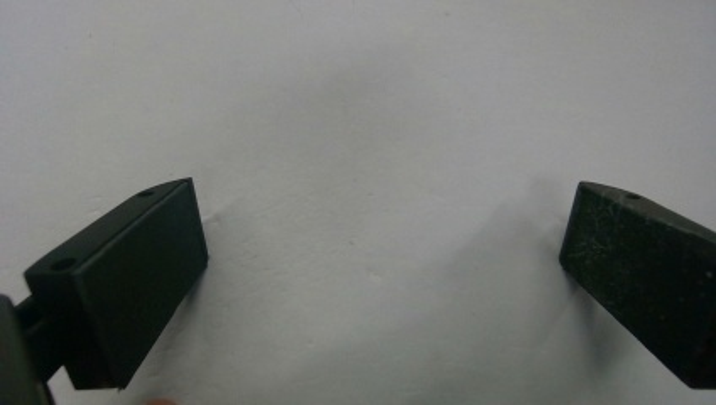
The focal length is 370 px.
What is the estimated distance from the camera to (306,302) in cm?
12.5

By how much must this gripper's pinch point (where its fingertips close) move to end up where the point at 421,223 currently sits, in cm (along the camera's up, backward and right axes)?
(-0.6, -2.1, 1.3)

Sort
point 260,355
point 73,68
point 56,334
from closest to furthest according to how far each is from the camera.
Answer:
point 56,334, point 260,355, point 73,68

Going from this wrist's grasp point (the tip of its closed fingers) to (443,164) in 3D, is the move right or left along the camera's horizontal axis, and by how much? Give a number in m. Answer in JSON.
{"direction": "right", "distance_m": 0.022}

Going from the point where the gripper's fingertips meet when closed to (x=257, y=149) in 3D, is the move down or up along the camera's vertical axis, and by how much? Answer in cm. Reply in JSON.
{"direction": "up", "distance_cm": 2.2}

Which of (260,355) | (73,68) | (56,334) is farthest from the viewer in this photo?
(73,68)

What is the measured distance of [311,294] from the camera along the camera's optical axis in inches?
4.95

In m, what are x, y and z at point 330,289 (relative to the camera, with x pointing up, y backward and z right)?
(-0.030, -0.126, -0.010)

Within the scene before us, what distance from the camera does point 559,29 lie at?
0.154 meters

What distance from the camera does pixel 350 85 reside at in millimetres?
144

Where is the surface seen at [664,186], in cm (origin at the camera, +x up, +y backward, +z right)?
(0.6, -14.0, 11.8)

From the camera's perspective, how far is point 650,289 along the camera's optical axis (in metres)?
0.075

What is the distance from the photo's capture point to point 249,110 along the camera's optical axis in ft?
0.460

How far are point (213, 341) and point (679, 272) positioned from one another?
125mm

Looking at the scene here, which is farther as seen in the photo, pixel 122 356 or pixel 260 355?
pixel 260 355

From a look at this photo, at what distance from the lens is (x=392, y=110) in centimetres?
14.2

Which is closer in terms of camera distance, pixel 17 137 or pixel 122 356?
pixel 122 356

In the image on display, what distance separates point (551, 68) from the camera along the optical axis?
0.150 m

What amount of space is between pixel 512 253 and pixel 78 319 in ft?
0.408

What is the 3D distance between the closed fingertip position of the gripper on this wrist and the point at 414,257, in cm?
2.7

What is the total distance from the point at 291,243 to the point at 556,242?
96 millimetres

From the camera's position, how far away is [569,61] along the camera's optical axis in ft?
0.495

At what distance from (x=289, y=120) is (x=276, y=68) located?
0.076ft

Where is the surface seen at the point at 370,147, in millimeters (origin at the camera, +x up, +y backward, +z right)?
(21, -139, 5)

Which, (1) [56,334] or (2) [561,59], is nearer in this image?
(1) [56,334]

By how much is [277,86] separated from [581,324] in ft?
0.463

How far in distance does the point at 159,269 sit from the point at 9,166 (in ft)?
0.336
